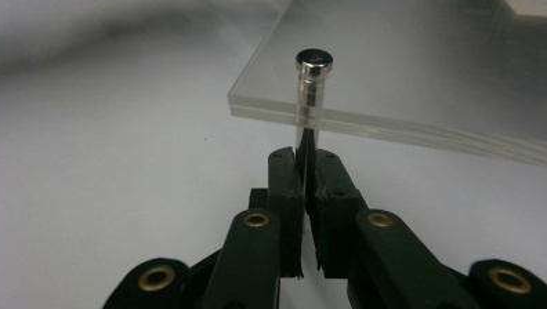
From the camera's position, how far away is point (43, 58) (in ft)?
0.63

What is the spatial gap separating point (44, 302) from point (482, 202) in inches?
6.68

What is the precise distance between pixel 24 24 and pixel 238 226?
25.6 centimetres

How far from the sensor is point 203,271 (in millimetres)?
62

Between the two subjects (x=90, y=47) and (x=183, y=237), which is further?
(x=90, y=47)

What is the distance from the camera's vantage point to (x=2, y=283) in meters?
0.11

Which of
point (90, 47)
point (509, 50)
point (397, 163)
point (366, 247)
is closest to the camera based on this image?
point (366, 247)

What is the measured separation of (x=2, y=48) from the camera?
20.2 cm

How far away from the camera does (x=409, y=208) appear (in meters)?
0.12

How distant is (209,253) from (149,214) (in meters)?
0.03

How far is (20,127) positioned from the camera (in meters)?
0.16

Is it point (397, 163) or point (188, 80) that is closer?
point (397, 163)

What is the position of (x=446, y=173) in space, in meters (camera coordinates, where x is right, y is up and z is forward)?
(0.074, -0.008, 0.127)

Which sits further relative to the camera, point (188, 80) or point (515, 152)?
point (188, 80)

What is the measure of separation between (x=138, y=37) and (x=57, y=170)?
0.10m

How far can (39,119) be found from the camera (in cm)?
16.2

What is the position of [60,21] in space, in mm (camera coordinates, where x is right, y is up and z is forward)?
(-155, 97, 218)

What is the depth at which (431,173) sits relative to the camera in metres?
0.13

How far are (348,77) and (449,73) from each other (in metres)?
0.06

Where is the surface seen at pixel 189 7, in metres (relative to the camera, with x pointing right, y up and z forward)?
(-0.061, 0.107, 0.218)

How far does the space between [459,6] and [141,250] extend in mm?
237

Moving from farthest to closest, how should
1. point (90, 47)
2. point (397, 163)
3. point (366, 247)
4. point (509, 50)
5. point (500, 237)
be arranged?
point (90, 47)
point (509, 50)
point (397, 163)
point (500, 237)
point (366, 247)

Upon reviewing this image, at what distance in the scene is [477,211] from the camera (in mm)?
116
